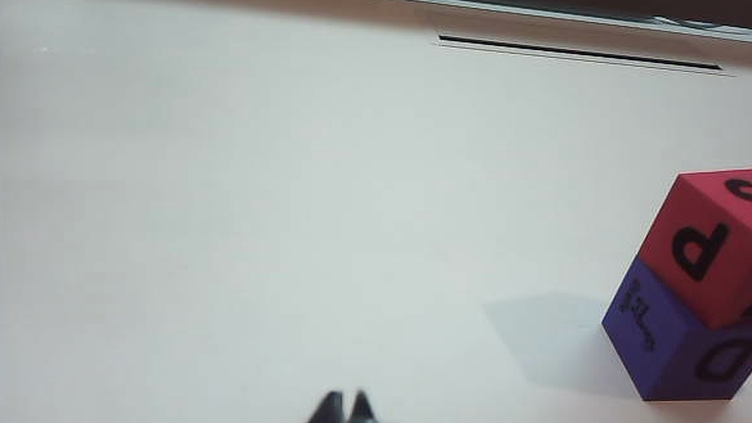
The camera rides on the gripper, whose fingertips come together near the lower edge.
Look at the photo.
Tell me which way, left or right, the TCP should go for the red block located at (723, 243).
Right
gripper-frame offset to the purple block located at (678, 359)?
5.3 in to the right / 4.9 in down / 5.3 in forward
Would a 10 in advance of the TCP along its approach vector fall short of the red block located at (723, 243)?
Nope
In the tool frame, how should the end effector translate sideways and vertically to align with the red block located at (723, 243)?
5.7 in to the right / 2.6 in down
